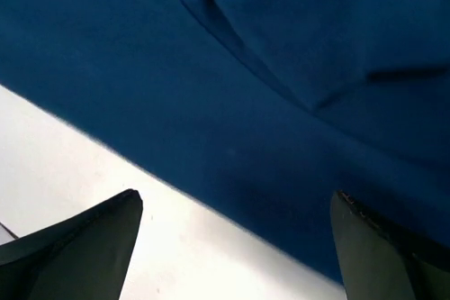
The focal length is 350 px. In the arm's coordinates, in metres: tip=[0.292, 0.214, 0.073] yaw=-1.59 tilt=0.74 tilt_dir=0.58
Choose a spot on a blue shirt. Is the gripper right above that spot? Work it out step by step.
Blue shirt: at (322, 72)
Where the gripper would land: (286, 162)
Error right in the picture ≈ 0.019 m
Error up in the picture ≈ 0.049 m
Picture right, in the arm's axes = (cos(yaw), sin(yaw)) = (cos(-1.59), sin(-1.59)) = (-0.019, -1.000)
Picture up, in the arm's axes = (-sin(yaw), cos(yaw)) = (1.000, -0.019)
Move = error right · picture right + error up · picture up = 0.019 · (-0.019, -1.000) + 0.049 · (1.000, -0.019) = (0.049, -0.020) m
New position = tip + move = (0.292, 0.214) + (0.049, -0.020) = (0.341, 0.194) m
Length of the move = √(0.049² + (-0.020)²) = 0.053 m
Lined up (within 0.02 m)? 0.053 ≥ 0.02, so no
